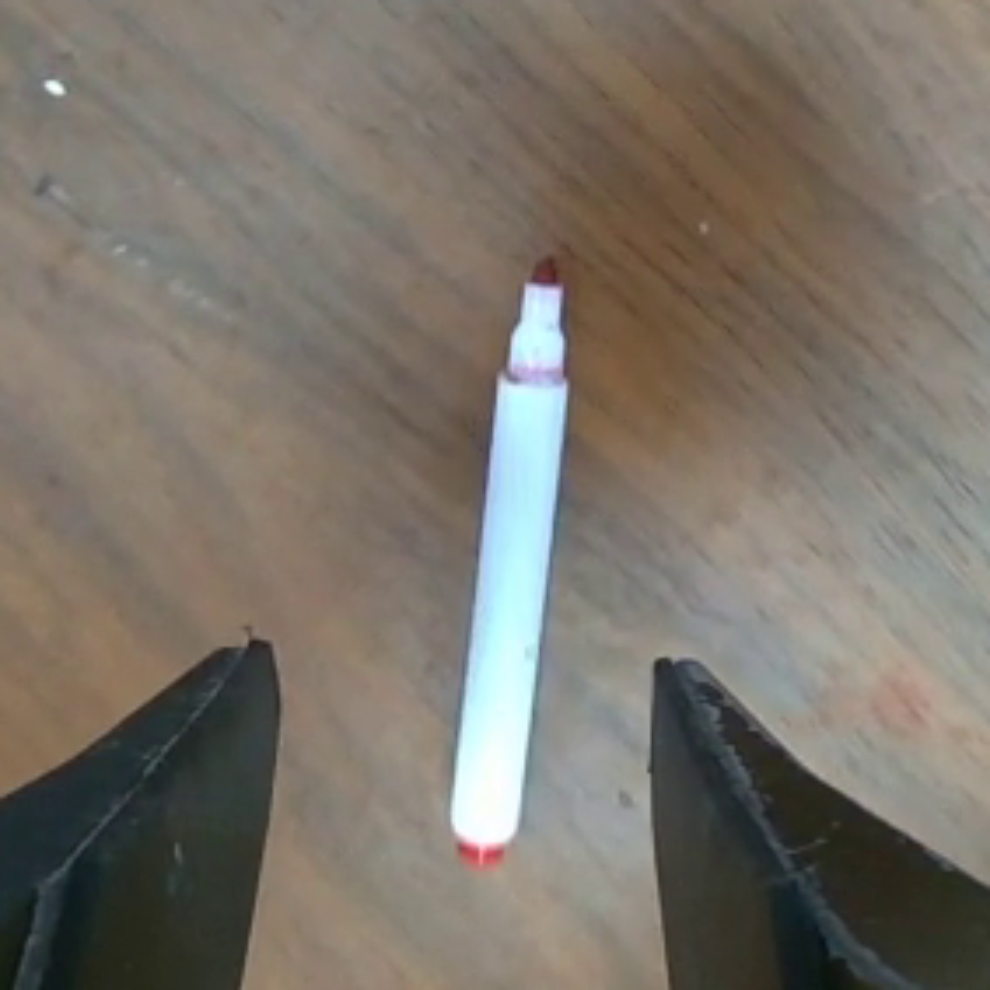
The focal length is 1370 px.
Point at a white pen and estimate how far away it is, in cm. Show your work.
Position in the image: (529, 390)
Edges: (480, 863), (548, 262)
Apparent size = sqrt((548 - 480)^2 + (863 - 262)^2) = 605 px
Real size: about 8.5 cm
Depth = focal length * real size / apparent size = 1370 * 8.5 / 605 = 19.2 cm
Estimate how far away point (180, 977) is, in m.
0.10
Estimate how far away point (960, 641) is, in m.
0.19
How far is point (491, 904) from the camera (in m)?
0.21
